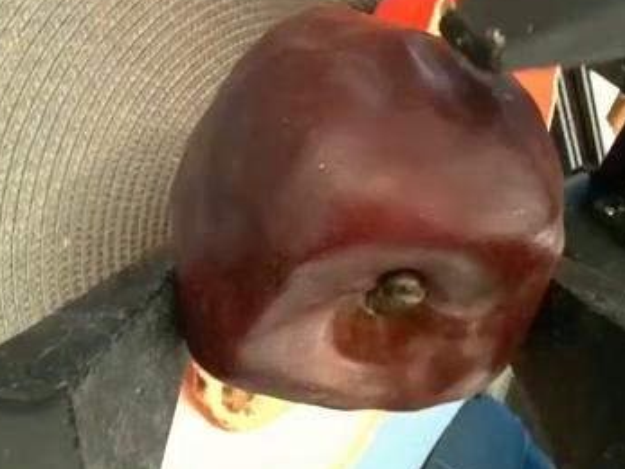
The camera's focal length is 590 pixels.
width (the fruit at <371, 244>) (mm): 57
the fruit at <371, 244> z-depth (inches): 3
